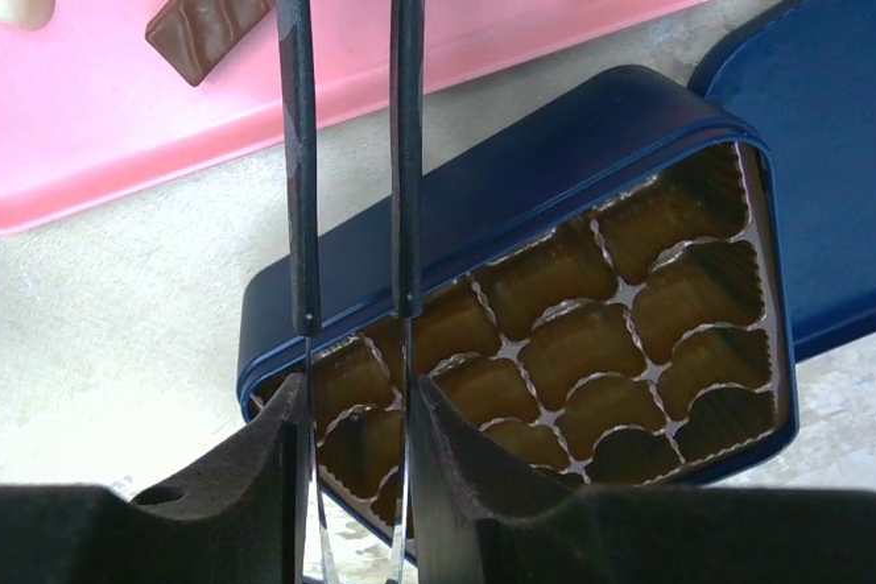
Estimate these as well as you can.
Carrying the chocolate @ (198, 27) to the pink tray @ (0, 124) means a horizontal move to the left in the frame.
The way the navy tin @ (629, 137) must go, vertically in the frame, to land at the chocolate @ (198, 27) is up.
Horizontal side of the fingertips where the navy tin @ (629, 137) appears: right
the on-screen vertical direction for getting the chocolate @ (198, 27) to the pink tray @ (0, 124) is down
